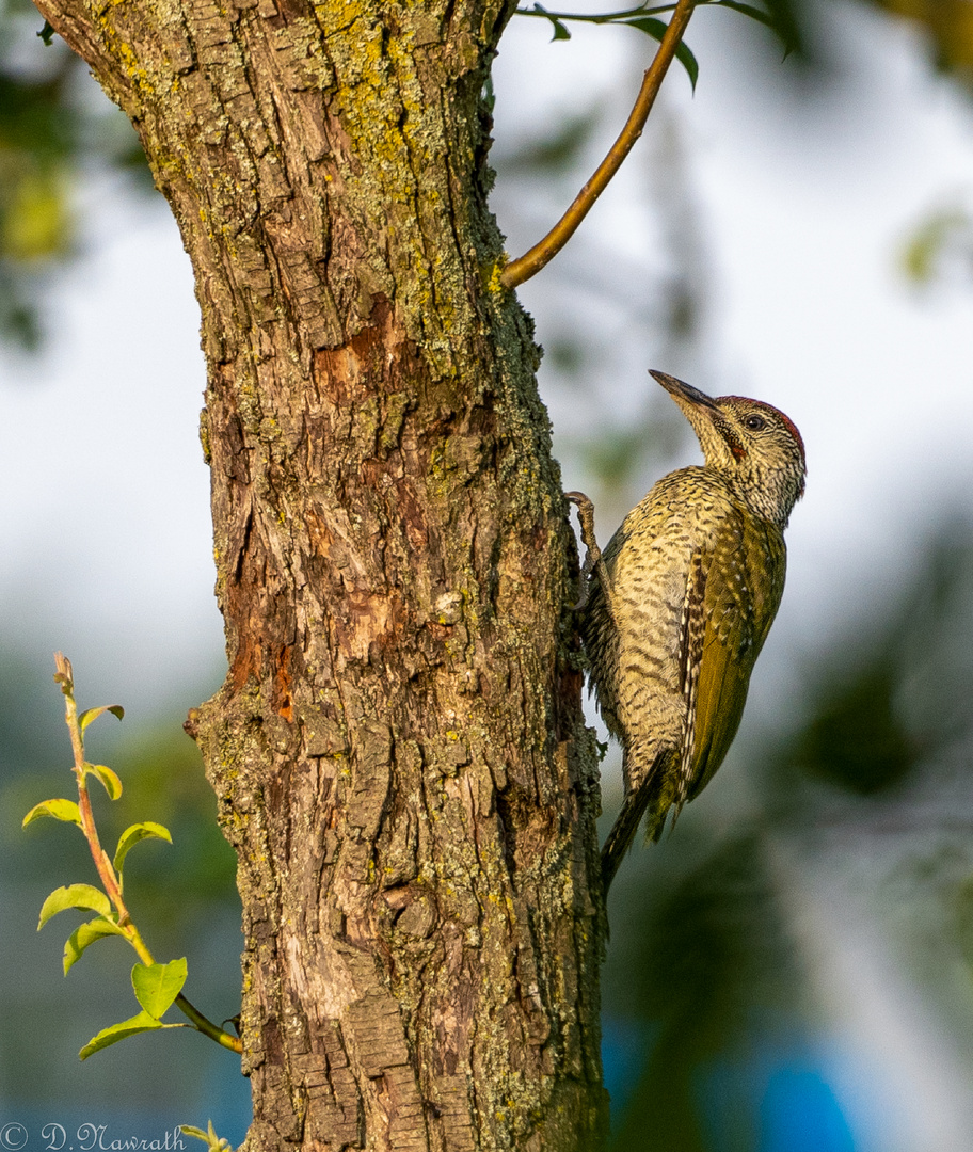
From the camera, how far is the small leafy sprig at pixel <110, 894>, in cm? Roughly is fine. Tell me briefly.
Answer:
The distance from the camera to the small leafy sprig at pixel <110, 894> is 91 cm.
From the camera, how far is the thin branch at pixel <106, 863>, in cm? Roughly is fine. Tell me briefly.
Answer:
The distance from the camera to the thin branch at pixel <106, 863> is 91 cm.
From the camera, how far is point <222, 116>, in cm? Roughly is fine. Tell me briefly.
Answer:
The distance from the camera to point <222, 116> is 90 cm.
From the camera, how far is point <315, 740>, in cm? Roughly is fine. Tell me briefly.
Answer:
The distance from the camera to point <315, 740> is 92 cm.
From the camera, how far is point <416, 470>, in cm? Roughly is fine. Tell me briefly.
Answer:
The distance from the camera to point <416, 470> is 93 cm.
